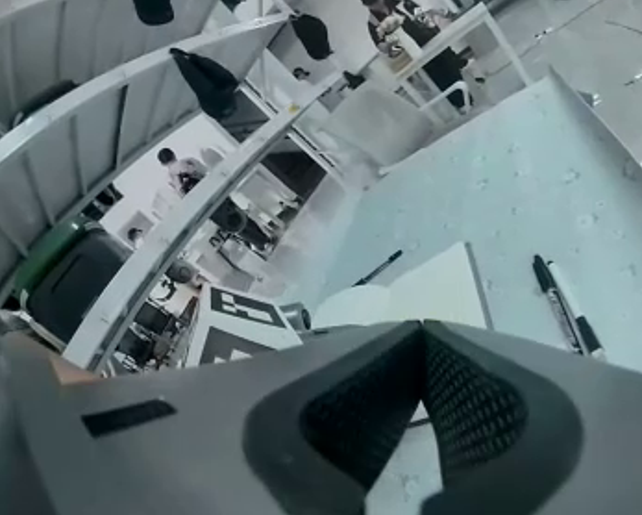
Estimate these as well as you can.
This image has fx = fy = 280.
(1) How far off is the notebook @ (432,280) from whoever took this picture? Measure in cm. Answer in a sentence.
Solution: The distance from the camera to the notebook @ (432,280) is 37.3 cm.
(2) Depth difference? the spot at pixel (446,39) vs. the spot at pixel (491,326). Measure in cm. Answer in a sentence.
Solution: Relative to the spot at pixel (491,326), the spot at pixel (446,39) is further back by 101.8 cm.
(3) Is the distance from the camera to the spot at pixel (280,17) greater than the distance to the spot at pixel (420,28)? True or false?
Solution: False.
